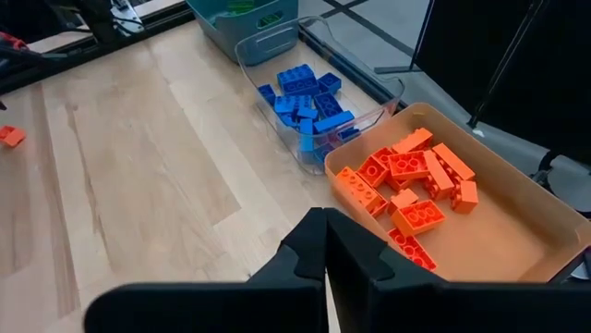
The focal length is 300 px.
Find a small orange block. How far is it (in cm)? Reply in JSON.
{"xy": [464, 194], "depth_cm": 38.4}
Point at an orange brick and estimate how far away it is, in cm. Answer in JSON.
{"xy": [456, 167], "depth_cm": 40.5}
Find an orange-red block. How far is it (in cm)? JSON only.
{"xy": [413, 250], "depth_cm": 35.9}
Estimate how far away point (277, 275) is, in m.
0.060
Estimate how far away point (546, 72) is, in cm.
115.2
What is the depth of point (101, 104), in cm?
59.6
